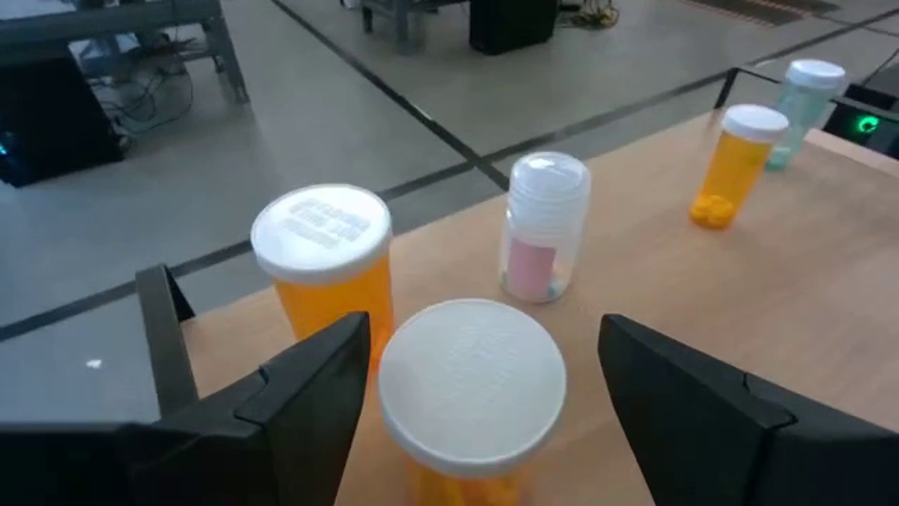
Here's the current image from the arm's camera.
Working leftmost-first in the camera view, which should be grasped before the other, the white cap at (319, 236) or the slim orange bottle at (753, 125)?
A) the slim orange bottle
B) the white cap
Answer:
B
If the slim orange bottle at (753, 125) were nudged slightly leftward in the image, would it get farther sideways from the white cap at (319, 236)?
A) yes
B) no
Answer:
B
